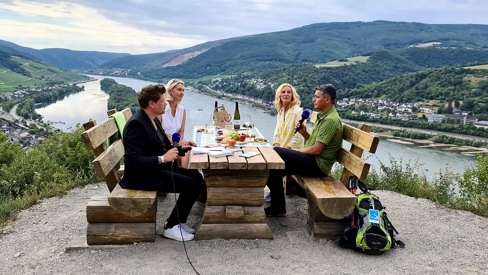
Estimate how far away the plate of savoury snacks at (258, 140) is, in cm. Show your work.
Edges: (251, 140), (268, 142)
Real size ≈ 20.1 cm
Size in pixels = √((268 - 251)² + (142 - 140)²) = 17 px
Focal length ≈ 350 px
Depth = focal length · real size / size in pixels = 350 · 20.1 / 17 = 413.8 cm
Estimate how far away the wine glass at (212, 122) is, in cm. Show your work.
Edges: (212, 112), (211, 131)
Real size ≈ 29.3 cm
Size in pixels = √((212 - 211)² + (131 - 112)²) = 19 px
Depth = focal length · real size / size in pixels = 350 · 29.3 / 19 = 539.7 cm
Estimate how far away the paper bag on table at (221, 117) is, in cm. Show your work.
Edges: (222, 105), (222, 128)
Real size ≈ 34.2 cm
Size in pixels = 128 - 105 = 23 px
Depth = focal length · real size / size in pixels = 350 · 34.2 / 23 = 520.4 cm
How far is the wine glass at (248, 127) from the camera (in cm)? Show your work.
Edges: (245, 115), (252, 134)
Real size ≈ 31.2 cm
Size in pixels = √((252 - 245)² + (134 - 115)²) = 20 px
Depth = focal length · real size / size in pixels = 350 · 31.2 / 20 = 546.0 cm
